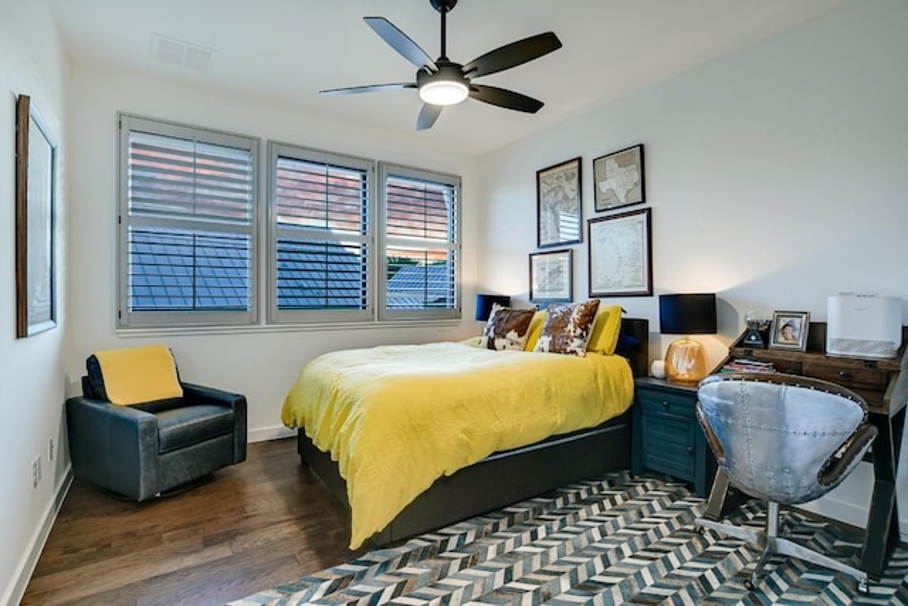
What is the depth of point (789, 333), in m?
2.594
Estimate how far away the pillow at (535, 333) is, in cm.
368.4
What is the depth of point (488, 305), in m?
4.660
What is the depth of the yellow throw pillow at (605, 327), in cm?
327.3
